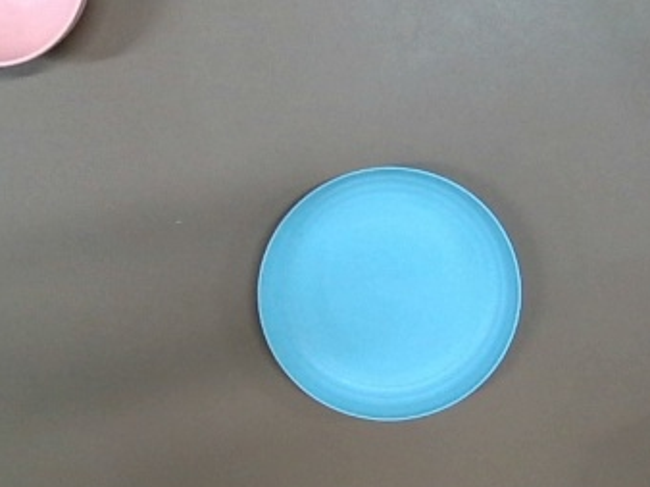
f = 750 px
please estimate depth for the point at (354, 95)
Report lengths in centimetres. Digits only.
=> 56.0
The point at (400, 462) to the point at (295, 409), how far in centimetres? Digits only.
=> 9.9
What distance separates the point at (75, 355) from the camera in centimetres? Digits only.
=> 61.0
Give the depth of the point at (564, 385) relative to the camera. Report lengths in centimetres. Digits only.
=> 59.4
please estimate depth for the point at (89, 445)
Report lengths in centimetres. Digits only.
=> 62.4
